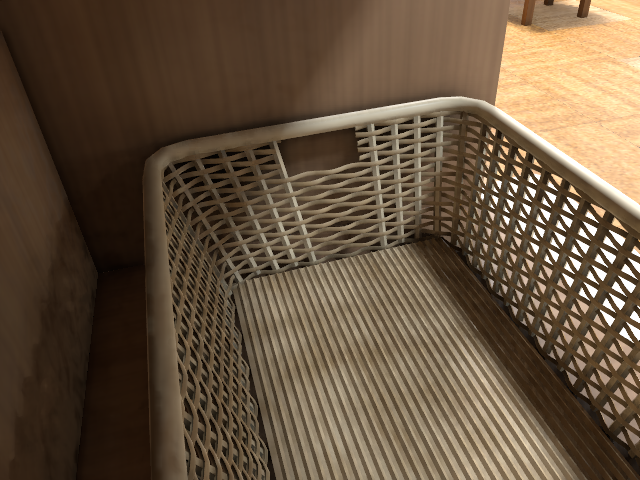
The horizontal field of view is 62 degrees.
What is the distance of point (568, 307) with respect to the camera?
42.8 cm

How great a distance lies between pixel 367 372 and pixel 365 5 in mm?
329

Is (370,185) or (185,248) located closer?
(185,248)

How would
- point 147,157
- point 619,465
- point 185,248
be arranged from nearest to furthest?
point 619,465
point 185,248
point 147,157

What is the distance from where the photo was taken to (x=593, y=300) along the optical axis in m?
0.40

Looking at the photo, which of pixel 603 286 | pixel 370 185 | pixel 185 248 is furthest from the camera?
pixel 370 185

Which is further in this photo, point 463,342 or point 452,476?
point 463,342

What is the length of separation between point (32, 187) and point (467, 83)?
1.405 feet

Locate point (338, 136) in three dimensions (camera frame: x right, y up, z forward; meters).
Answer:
(0.019, 0.109, 0.556)

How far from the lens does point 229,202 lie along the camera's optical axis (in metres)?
0.57

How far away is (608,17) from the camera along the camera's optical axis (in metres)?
2.51

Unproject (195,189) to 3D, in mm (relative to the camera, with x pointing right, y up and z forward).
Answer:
(-120, 49, 510)

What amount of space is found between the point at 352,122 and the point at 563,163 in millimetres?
201

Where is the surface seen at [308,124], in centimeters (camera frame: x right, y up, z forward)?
(-1.1, 11.3, 52.0)

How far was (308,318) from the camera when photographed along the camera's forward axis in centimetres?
49.3

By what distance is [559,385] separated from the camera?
418mm

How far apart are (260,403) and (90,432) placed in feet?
0.44

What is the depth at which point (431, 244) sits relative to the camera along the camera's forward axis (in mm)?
576

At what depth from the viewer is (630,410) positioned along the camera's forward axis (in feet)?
1.22

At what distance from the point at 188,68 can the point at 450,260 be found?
31.7 cm

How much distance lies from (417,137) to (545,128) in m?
1.22

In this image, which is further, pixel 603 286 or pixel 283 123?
pixel 283 123

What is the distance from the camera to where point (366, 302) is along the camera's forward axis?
505 mm
